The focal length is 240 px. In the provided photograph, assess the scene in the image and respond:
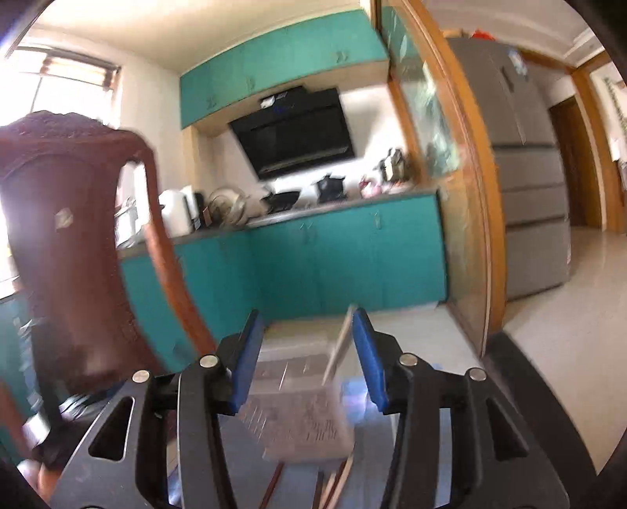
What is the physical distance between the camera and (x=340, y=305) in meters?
1.581

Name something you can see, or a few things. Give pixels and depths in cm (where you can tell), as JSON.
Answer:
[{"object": "basket", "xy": [302, 423], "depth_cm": 23.1}, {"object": "black range hood", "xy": [294, 129], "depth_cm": 168.3}, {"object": "pale chopstick", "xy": [339, 345]}]

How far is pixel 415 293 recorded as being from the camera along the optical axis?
1.439 metres

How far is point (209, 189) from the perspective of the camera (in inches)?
75.49

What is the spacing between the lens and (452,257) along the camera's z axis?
1.224 m

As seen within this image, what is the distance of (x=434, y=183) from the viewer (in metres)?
1.334

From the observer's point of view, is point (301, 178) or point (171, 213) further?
point (301, 178)

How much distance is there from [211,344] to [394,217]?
1264 millimetres

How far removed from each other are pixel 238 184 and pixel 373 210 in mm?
1265

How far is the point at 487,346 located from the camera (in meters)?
0.819

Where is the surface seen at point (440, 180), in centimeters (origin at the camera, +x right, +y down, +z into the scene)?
(76.0, -43.6, 121.8)

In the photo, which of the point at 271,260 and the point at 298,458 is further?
the point at 271,260

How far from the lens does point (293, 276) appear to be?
1615 mm

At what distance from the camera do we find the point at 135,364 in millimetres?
245

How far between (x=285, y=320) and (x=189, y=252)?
2.992ft

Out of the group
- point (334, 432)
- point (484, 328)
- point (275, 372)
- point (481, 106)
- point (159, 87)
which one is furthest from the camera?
point (159, 87)

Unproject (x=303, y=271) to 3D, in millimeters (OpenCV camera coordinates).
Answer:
(-45, 113, 1590)

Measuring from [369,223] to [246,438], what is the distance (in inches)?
51.63
